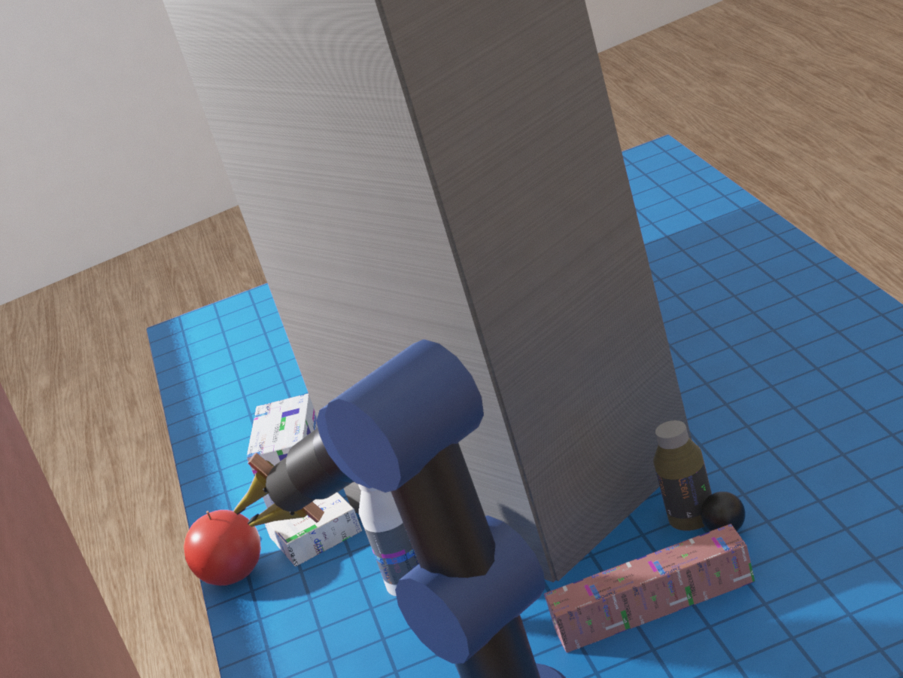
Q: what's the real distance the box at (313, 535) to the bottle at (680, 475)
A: 0.41 m
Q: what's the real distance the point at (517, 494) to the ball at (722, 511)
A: 0.20 m
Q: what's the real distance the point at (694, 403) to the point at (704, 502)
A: 0.25 m
